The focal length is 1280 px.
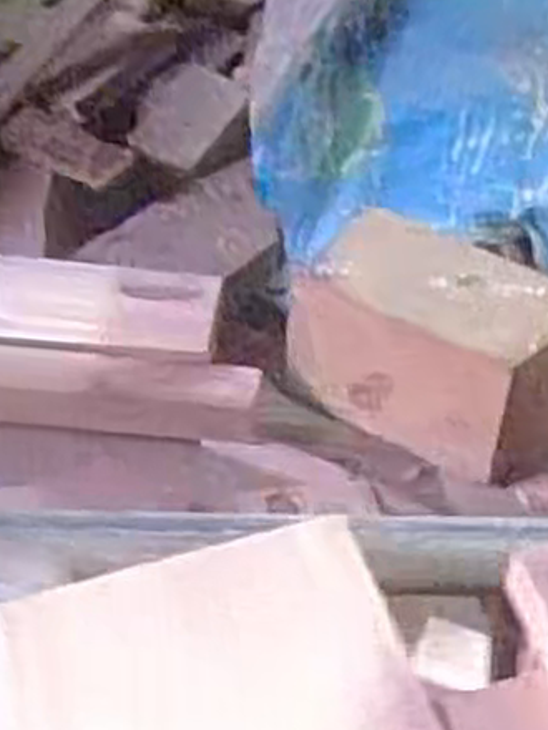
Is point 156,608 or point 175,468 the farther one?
point 175,468

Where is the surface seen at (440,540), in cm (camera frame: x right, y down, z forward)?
(6.5, 6.9, 50.0)

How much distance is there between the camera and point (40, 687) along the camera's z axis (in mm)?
429

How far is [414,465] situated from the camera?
107.3 cm

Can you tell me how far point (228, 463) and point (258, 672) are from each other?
0.65 metres

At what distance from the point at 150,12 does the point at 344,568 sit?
3.375ft

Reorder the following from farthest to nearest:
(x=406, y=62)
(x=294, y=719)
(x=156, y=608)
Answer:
(x=406, y=62) → (x=156, y=608) → (x=294, y=719)

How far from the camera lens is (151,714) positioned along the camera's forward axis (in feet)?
1.37

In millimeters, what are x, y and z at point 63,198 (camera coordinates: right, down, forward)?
(-193, -151, 1195)

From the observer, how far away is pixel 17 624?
1.480ft

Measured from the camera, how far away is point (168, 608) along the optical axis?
0.45 m

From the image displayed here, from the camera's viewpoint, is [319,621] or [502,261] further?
[502,261]

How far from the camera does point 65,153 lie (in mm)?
1204

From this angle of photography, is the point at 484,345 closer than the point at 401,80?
Yes

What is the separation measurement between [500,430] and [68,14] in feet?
2.50

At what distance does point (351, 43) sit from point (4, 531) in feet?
2.47

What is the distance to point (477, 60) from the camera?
1.13 metres

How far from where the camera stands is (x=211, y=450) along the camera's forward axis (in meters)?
1.08

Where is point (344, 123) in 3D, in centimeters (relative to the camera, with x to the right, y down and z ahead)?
(6.2, -20.9, 115.3)

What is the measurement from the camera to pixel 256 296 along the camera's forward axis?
116.9cm

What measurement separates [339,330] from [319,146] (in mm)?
218

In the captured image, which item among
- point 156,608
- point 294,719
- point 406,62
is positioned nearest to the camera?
point 294,719

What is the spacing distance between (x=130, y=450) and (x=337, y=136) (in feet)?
1.09
